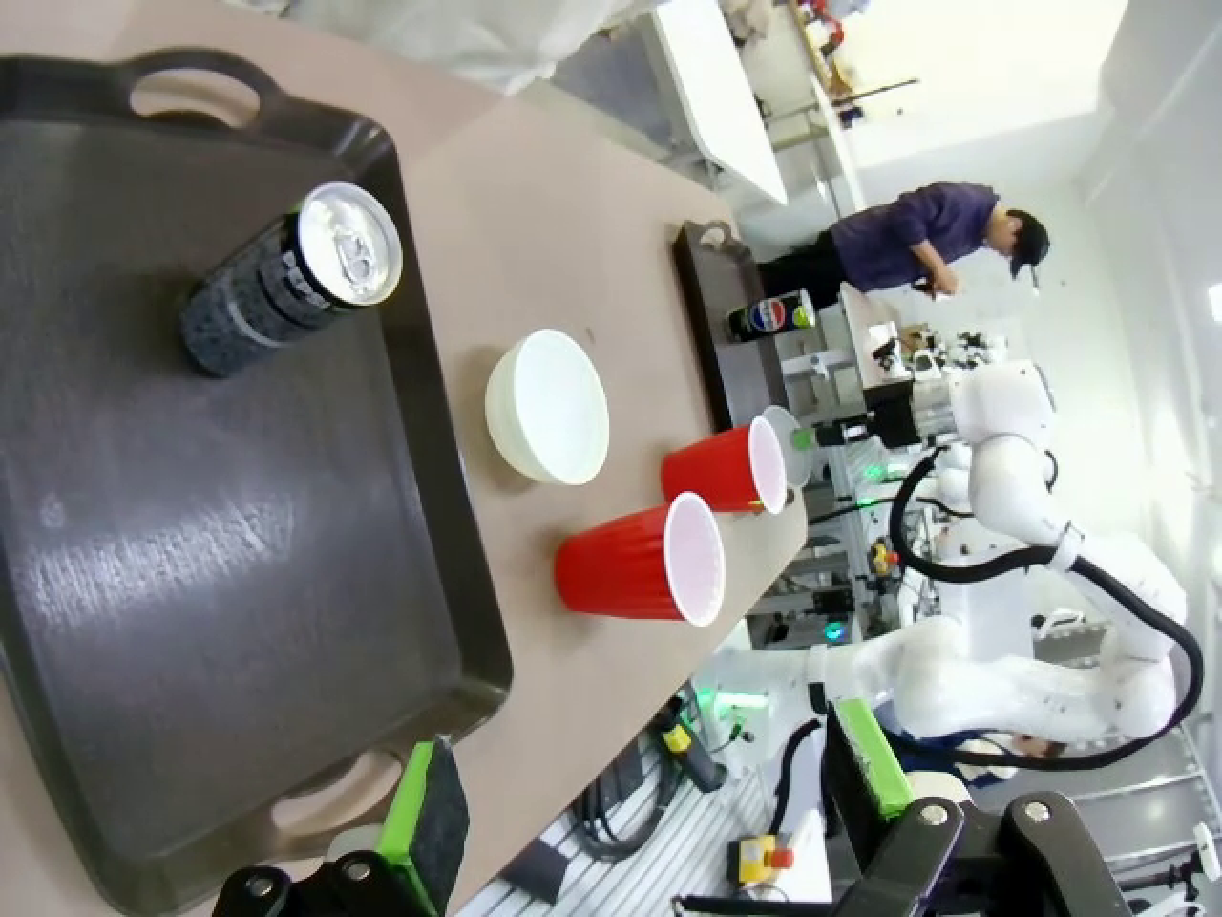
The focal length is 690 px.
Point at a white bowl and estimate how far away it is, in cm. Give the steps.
Pixel: (545, 400)
Edges: (547, 329), (547, 482)
Span in the image = 482 − 329 = 153 px
True span ≈ 10.8 cm
Depth = focal length × true span ÷ span in the image = 690 × 10.8 ÷ 153 = 48.7 cm
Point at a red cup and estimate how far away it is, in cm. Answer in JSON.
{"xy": [652, 564], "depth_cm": 45.7}
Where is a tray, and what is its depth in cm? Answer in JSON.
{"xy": [249, 600], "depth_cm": 29.9}
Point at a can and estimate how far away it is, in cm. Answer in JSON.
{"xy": [325, 262], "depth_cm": 23.1}
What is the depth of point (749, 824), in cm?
108.6
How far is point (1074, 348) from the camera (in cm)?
338.8
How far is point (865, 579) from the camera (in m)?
2.966
